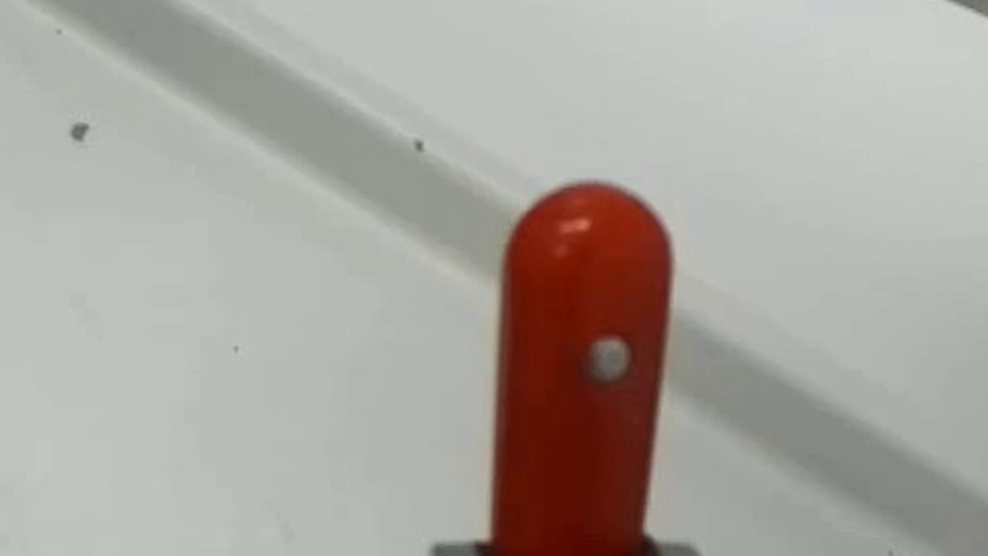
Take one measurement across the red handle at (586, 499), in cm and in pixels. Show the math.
True size ≈ 1.7 cm
Endpoints: (494, 492), (646, 504)
Size in the image = √((646 - 494)² + (504 - 492)²) = 152 px
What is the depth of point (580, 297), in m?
0.153
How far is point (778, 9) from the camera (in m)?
0.434
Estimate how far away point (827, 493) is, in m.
0.366
